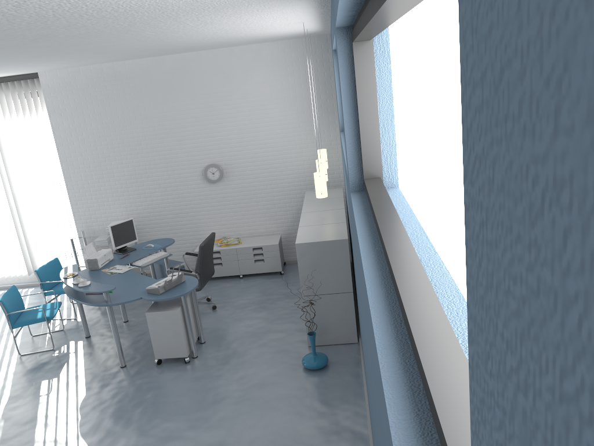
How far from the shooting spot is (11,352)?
6.09 meters

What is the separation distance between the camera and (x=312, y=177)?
294 inches

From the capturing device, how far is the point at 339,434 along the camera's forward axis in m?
4.04

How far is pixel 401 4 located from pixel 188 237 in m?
6.91

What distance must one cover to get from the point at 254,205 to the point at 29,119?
11.8ft

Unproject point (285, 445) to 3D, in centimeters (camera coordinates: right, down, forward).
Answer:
(-9, 173, 399)

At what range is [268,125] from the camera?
730cm

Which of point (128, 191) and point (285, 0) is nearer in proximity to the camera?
point (285, 0)

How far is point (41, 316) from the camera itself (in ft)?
19.6

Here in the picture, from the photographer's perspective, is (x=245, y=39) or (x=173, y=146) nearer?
(x=245, y=39)

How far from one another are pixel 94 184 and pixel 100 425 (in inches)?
164

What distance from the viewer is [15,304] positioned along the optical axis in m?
6.09

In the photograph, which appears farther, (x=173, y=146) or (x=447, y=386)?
(x=173, y=146)

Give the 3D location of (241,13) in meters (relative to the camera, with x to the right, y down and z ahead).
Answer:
(-0.40, -1.49, 3.66)

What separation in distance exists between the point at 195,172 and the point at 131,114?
47.5 inches

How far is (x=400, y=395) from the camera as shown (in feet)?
3.90

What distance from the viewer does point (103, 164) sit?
7.61 metres

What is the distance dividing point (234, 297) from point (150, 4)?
4.58 m

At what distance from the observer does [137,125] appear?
742cm

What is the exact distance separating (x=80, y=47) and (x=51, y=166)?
359 cm

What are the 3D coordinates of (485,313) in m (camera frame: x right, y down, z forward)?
(0.08, 0.04, 0.21)

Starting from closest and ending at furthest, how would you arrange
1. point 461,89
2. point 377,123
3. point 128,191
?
point 461,89
point 377,123
point 128,191

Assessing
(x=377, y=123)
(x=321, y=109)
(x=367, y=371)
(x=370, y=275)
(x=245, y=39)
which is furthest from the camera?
(x=321, y=109)
